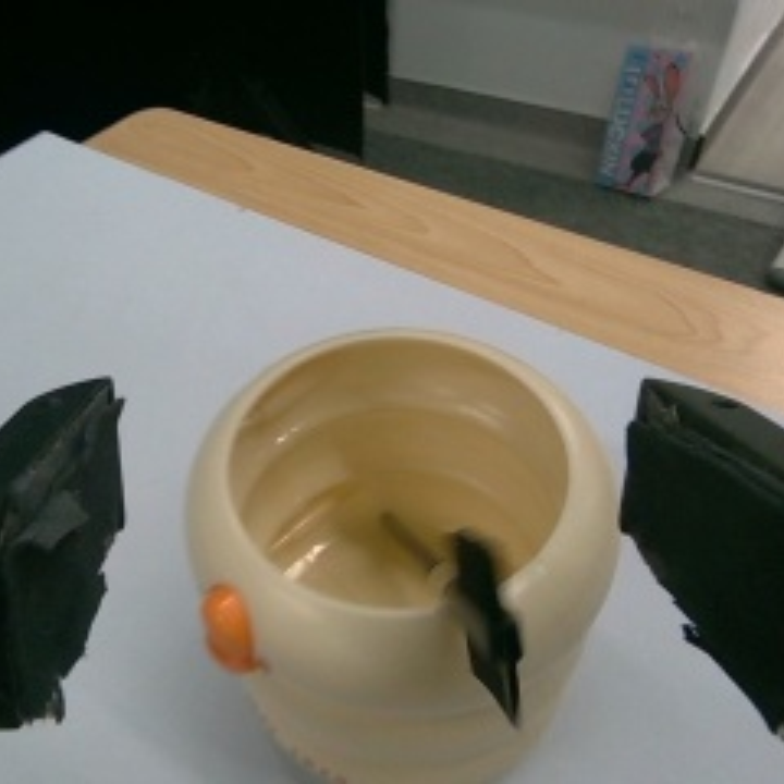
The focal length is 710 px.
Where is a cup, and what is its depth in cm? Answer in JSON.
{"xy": [400, 426], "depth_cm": 21.0}
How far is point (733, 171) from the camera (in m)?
1.46
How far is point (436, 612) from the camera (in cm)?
13.6
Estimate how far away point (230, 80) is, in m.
1.27
